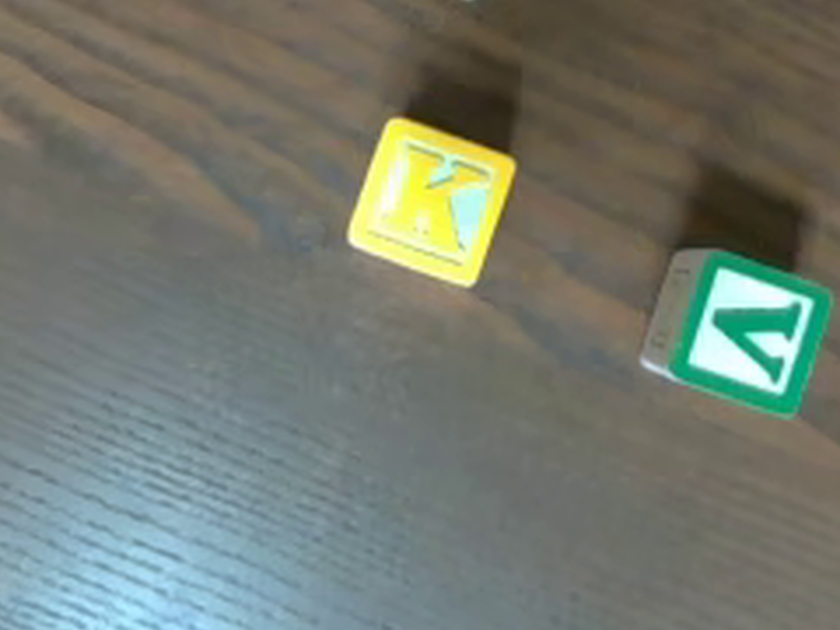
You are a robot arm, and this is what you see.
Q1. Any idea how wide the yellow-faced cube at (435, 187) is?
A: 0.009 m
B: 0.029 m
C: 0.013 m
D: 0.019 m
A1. B

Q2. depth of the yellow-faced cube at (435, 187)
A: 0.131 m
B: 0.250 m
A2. B

